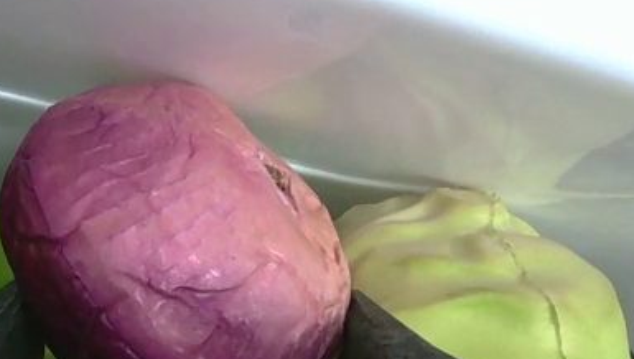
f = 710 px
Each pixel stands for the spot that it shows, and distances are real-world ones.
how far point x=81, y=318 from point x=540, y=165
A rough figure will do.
Approx. 10 cm
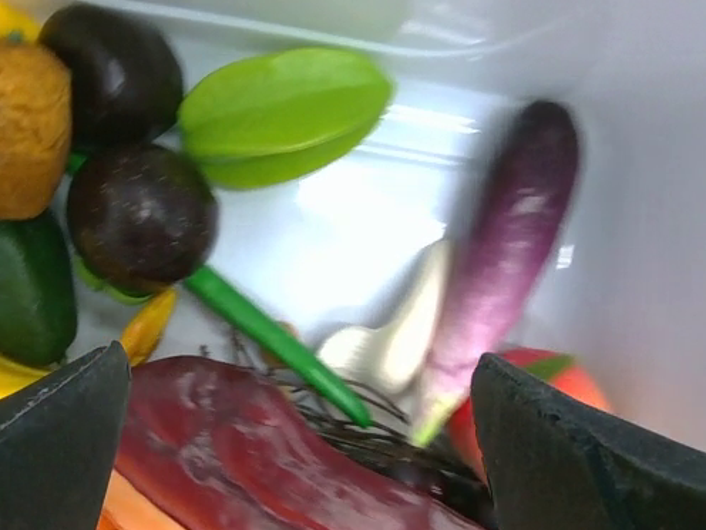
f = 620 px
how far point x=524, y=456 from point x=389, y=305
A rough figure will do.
Approx. 20 cm
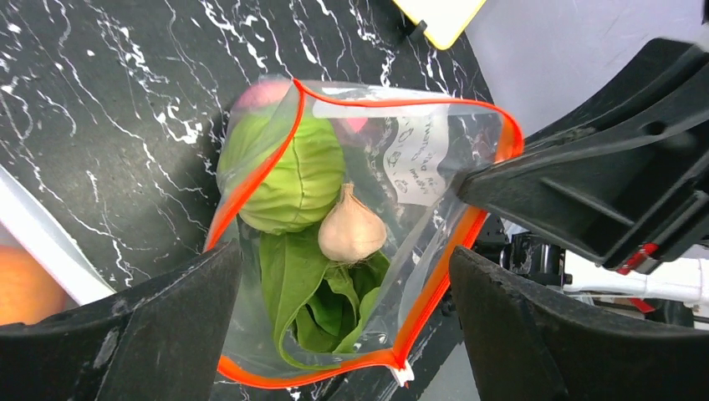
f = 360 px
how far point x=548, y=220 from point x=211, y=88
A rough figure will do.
Approx. 33 cm
